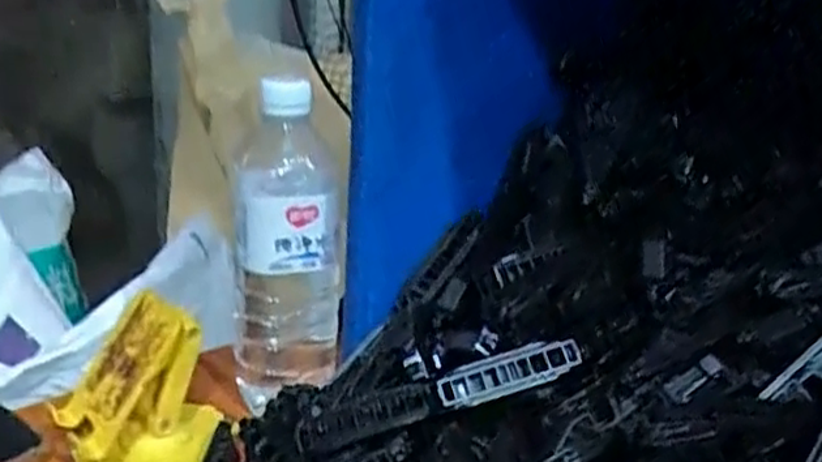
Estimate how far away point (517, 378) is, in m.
0.43
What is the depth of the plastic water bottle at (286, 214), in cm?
53.7
